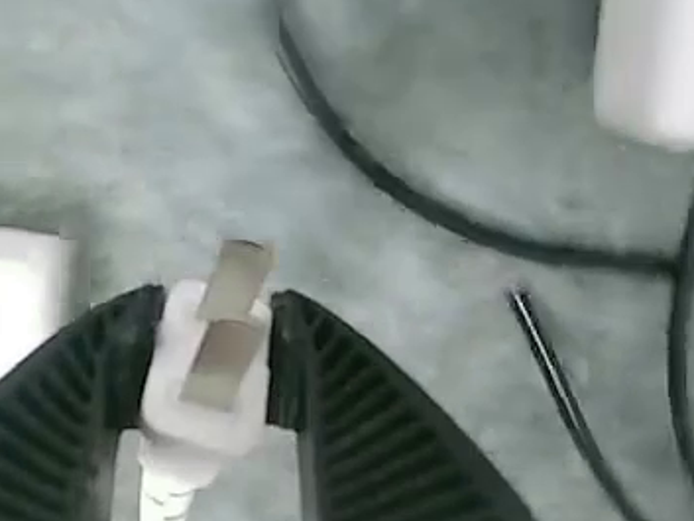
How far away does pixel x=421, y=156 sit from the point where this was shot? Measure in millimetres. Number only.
187
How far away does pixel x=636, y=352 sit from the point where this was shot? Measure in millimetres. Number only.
207
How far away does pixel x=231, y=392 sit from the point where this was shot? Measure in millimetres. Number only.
114
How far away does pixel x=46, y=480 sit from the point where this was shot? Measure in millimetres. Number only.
92
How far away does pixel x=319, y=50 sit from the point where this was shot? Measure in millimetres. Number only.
177
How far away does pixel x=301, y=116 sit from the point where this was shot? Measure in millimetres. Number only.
182
